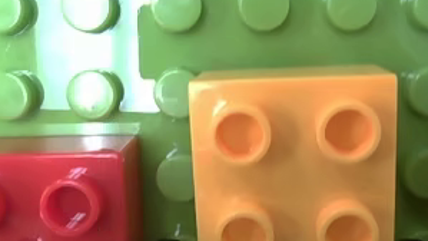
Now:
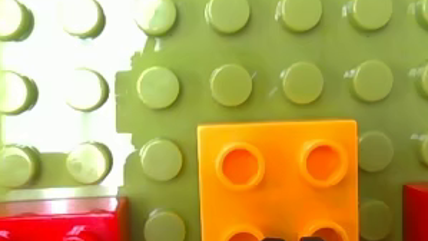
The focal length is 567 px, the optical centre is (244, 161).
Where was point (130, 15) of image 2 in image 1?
out of view
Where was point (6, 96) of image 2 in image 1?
out of view
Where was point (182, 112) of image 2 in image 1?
[205, 36]
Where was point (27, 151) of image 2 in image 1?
[23, 78]
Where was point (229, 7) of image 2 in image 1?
out of view
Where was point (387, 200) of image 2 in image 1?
out of view
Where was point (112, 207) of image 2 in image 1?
[119, 147]
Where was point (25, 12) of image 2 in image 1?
out of view
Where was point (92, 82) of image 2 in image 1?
out of view
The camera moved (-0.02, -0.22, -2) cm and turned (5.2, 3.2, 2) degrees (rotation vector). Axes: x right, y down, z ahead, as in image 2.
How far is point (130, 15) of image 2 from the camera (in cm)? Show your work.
In image 1: out of view, so can't triangulate
Depth ~ 12.6 cm
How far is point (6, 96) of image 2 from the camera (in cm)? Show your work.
In image 1: out of view, so can't triangulate
Depth ~ 12.5 cm
